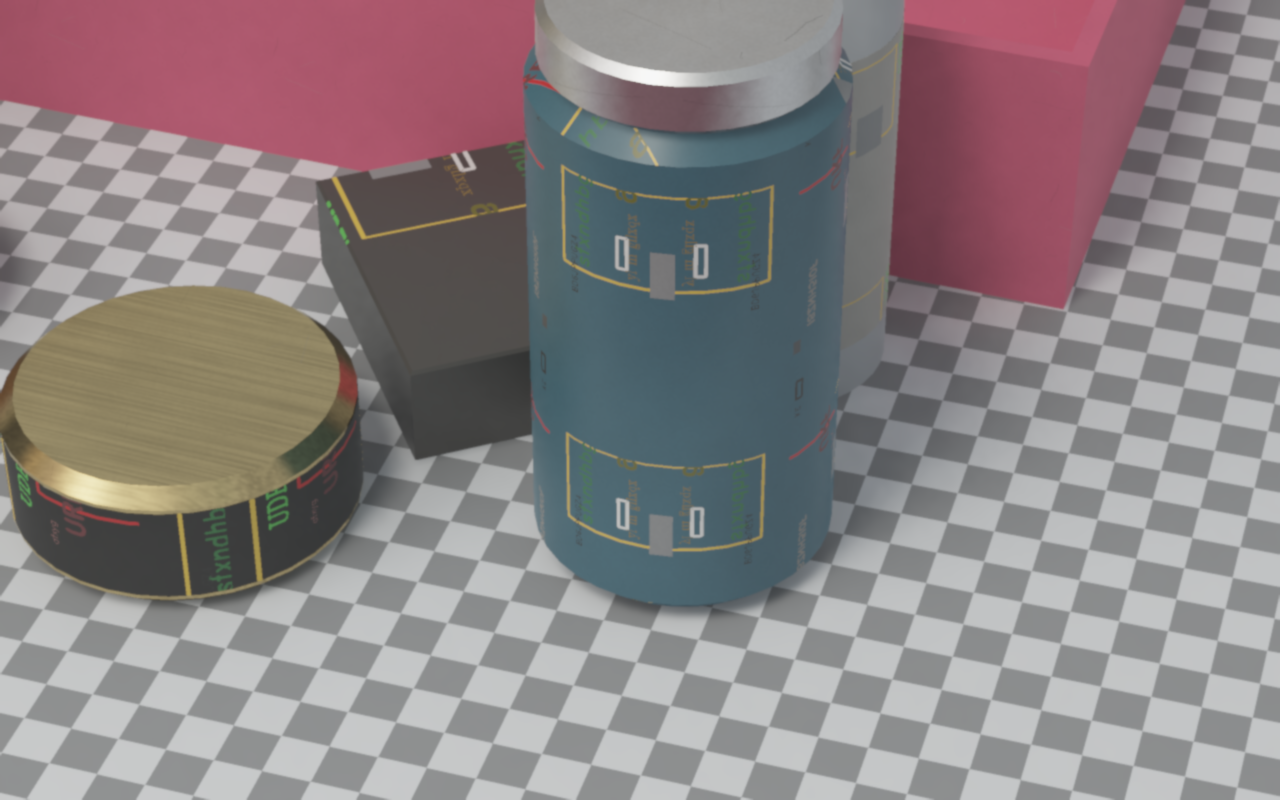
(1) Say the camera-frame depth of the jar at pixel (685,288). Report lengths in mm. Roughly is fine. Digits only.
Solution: 688
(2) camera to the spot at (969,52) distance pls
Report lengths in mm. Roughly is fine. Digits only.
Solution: 805
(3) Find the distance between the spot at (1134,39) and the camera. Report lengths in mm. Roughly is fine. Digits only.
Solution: 869
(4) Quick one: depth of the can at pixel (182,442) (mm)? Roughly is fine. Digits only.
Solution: 744
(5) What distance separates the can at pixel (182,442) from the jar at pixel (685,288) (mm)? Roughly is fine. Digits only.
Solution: 133
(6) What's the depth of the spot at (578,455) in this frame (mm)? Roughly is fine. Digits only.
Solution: 728
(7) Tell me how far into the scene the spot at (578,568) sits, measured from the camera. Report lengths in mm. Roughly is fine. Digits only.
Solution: 750
